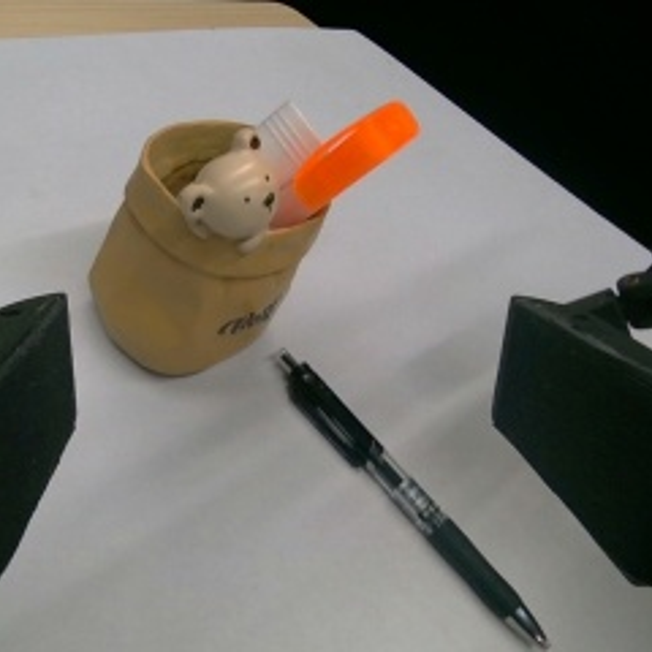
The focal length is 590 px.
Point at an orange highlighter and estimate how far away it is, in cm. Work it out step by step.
Pixel: (384, 129)
Edges: (322, 144), (352, 183)
Span in the image = √((352 − 322)² + (183 − 144)²) = 49 px
True span ≈ 1.6 cm
Distance = focal length × true span / span in the image = 590 × 1.6 / 49 = 19.3 cm
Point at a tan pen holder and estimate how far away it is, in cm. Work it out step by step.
Pixel: (188, 292)
Edges: (121, 210), (287, 292)
Span in the image = √((287 − 121)² + (292 − 210)²) = 185 px
True span ≈ 7.1 cm
Distance = focal length × true span / span in the image = 590 × 7.1 / 185 = 22.6 cm
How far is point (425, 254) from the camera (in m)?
0.368
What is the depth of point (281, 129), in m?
0.217
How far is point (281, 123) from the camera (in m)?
0.217
